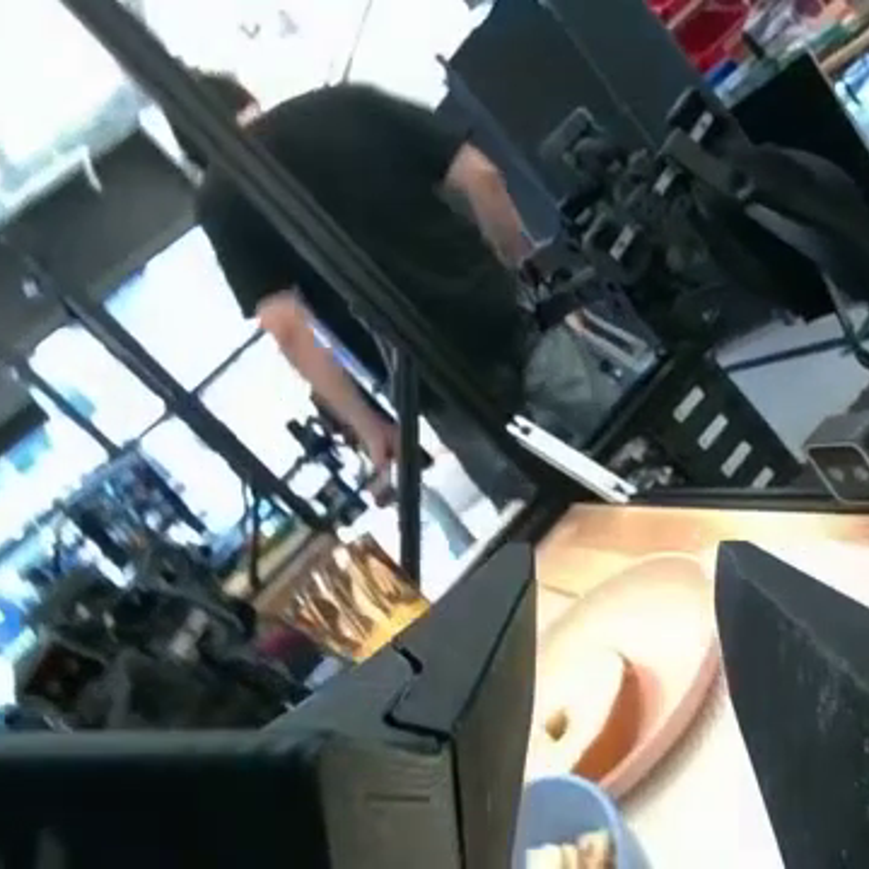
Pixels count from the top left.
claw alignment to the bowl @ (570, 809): 0.003 m left, 0.210 m down
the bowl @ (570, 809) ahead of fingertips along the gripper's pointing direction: 0.168 m
